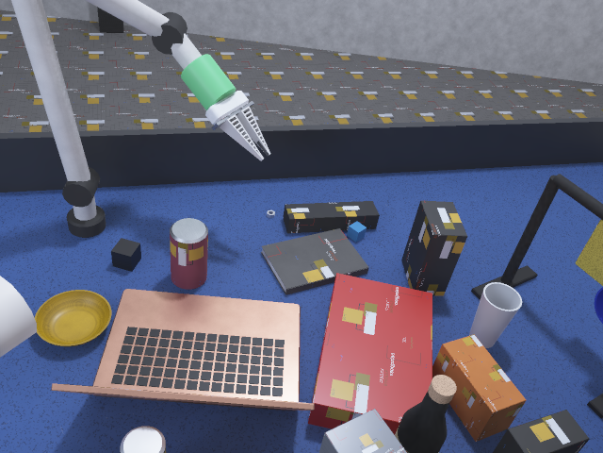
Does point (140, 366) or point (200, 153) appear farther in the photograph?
point (200, 153)

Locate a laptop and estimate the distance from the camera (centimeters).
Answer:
[201, 352], 96.6 centimeters

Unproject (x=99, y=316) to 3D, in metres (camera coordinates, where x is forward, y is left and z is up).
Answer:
(1.003, 0.343, -0.153)

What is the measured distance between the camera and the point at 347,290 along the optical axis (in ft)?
3.455

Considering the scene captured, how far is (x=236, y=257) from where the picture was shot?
3.820 ft

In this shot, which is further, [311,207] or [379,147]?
[379,147]

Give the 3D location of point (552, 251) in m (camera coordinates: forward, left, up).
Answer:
(1.300, -0.552, -0.055)

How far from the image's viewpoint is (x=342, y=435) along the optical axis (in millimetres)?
670

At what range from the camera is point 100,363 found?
36.54 inches

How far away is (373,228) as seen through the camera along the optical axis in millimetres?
1280

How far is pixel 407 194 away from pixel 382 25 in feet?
8.218

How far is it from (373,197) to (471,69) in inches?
107.32

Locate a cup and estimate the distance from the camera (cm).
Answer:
[495,316], 100.1 cm

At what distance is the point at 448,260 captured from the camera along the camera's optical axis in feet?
3.567

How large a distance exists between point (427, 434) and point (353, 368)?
0.205 metres

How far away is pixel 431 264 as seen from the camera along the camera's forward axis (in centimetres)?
109.2

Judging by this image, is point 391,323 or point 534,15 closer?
point 391,323

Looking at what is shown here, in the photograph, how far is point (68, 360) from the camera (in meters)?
0.940

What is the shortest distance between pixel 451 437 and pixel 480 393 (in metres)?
0.090
